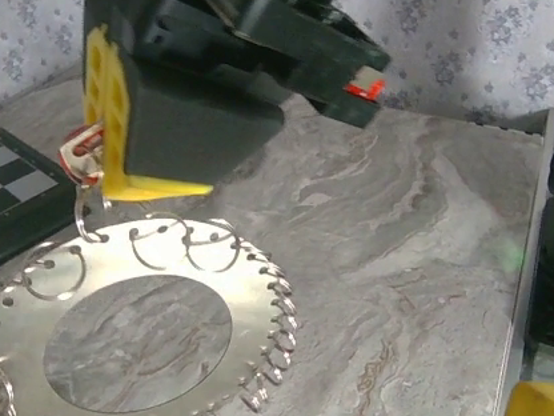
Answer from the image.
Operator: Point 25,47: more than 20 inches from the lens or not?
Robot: Yes
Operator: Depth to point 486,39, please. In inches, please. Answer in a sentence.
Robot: The camera sees point 486,39 at a depth of 27.4 inches.
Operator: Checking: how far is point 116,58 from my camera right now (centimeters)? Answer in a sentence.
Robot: Point 116,58 lies at roughly 14.9 centimeters from the camera.
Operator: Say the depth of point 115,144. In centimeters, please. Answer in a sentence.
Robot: The camera is separated from point 115,144 by 16.6 centimeters.
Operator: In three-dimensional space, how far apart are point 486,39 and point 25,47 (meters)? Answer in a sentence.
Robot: The estimated distance from point 25,47 to point 486,39 is 0.676 meters.
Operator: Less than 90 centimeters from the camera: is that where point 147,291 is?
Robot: Yes
